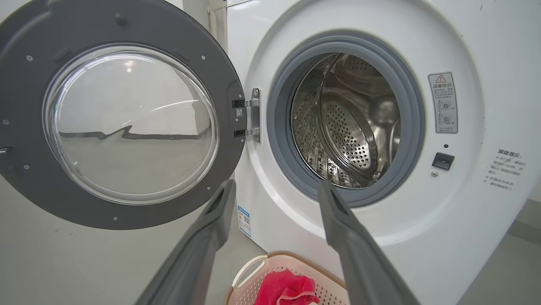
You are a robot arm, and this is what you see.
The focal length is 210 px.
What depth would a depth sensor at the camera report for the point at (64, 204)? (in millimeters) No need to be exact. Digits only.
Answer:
363
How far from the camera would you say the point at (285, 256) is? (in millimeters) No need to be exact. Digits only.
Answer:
519
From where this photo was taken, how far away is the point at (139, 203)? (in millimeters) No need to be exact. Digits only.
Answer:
419
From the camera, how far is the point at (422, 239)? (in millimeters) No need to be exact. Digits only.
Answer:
318
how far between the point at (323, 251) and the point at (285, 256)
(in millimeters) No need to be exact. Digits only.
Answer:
103
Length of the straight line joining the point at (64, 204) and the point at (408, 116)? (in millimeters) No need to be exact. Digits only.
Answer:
600
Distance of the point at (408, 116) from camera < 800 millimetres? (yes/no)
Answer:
yes
